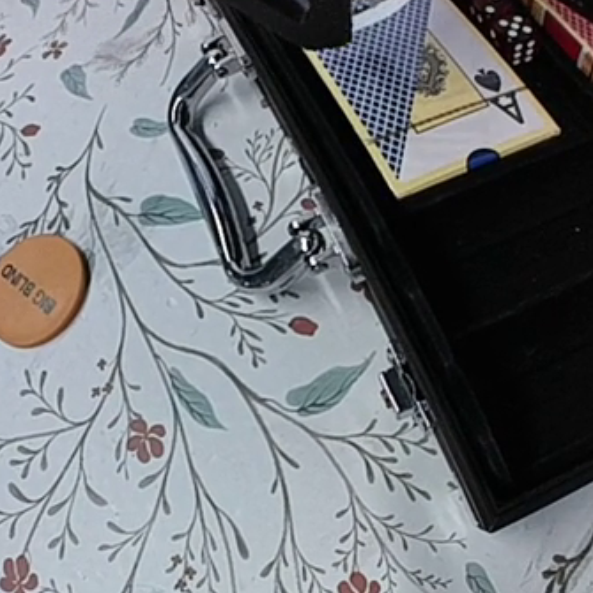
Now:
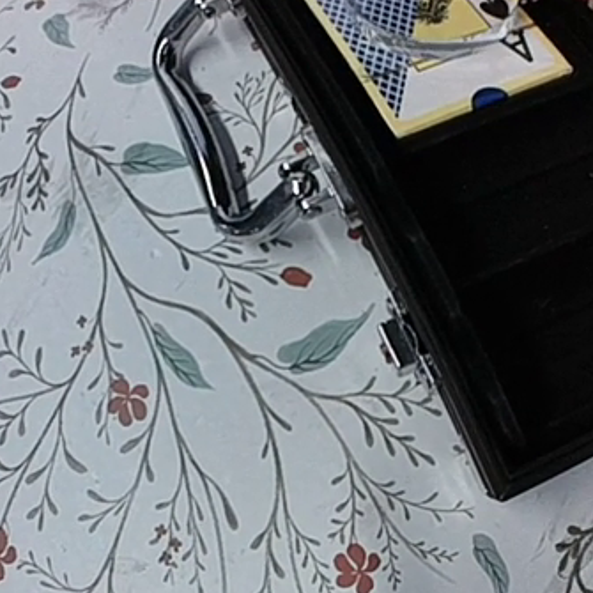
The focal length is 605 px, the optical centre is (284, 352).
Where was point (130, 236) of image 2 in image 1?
[147, 285]
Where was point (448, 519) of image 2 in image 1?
[443, 549]
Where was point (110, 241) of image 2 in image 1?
[128, 289]
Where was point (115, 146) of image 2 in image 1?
[133, 197]
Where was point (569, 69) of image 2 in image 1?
[557, 131]
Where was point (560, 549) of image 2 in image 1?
[546, 576]
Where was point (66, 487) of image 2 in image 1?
[86, 519]
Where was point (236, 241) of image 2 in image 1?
[247, 292]
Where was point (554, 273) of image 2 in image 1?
[541, 323]
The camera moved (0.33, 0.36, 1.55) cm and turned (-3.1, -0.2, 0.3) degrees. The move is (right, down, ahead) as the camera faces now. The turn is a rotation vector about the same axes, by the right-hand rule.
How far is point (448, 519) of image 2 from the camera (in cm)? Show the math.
In image 1: (443, 549)
Lens distortion: too large to triangulate
Depth by eye ≈ 16.3 cm
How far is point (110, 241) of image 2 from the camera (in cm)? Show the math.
In image 1: (128, 289)
Lens distortion: too large to triangulate
Depth by eye ≈ 20.5 cm
